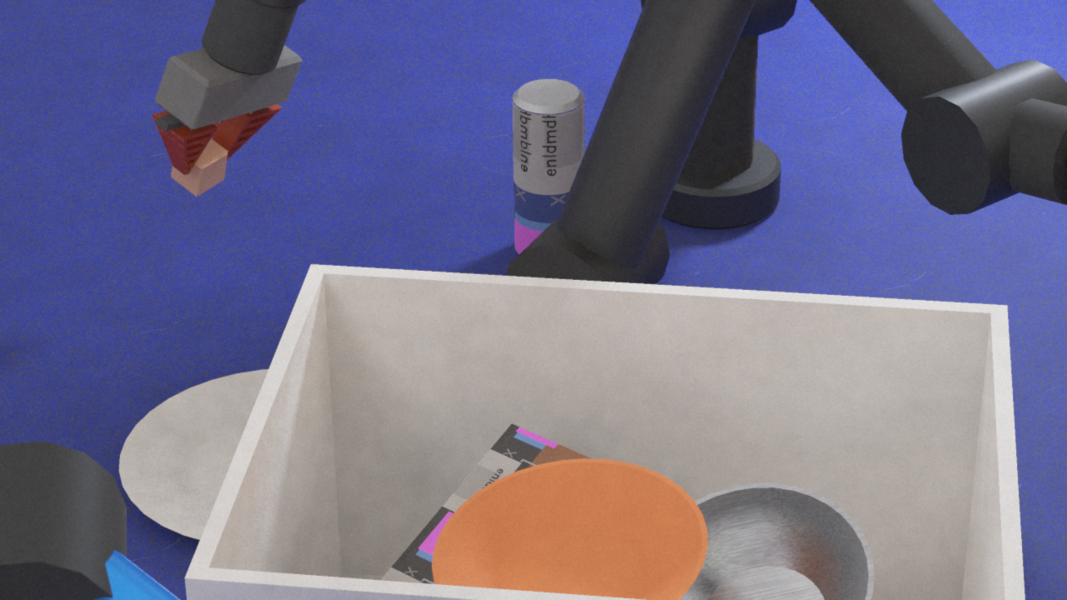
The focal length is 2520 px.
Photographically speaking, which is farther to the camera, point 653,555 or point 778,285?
point 778,285

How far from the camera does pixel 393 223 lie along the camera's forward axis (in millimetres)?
1954

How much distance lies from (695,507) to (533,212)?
0.589 metres

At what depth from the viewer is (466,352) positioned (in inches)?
58.03

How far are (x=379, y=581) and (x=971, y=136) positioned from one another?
583 millimetres

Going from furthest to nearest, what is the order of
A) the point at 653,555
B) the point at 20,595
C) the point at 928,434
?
1. the point at 928,434
2. the point at 653,555
3. the point at 20,595

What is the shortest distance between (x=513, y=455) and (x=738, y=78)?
1.832 feet

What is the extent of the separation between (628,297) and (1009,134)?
32.1 centimetres

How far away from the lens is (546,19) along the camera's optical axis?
227.1 centimetres

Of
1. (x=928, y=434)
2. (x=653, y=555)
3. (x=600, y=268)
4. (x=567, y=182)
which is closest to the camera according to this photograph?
(x=653, y=555)

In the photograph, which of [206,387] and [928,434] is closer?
[928,434]

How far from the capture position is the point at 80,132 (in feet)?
6.853

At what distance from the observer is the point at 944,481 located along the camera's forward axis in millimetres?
1478

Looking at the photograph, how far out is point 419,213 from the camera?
196.7 centimetres

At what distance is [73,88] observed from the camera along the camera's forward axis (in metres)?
2.159

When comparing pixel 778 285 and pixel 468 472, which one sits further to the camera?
pixel 778 285

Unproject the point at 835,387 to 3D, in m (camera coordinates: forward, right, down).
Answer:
(1.454, 0.174, 0.050)

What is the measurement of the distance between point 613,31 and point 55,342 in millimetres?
662

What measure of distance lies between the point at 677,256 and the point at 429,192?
217 millimetres

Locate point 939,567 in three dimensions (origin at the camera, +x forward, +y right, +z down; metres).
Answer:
(1.510, 0.243, 0.160)

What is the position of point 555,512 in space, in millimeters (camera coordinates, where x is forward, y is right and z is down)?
(1348, 12, 114)

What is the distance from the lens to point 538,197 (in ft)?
6.115

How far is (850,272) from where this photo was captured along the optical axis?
1.885 m
